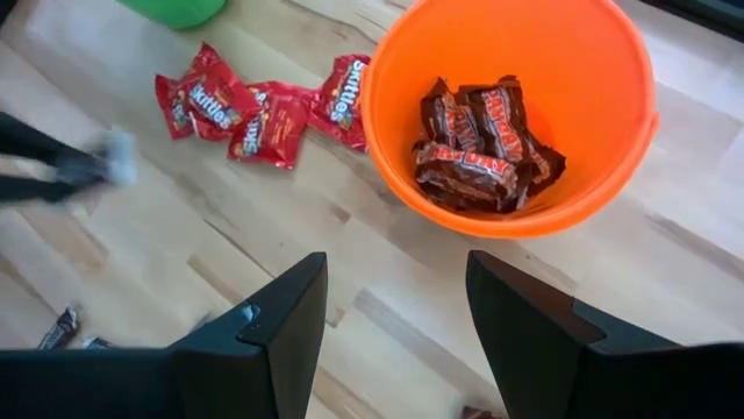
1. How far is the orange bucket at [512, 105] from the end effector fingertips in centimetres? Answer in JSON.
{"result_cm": 21}
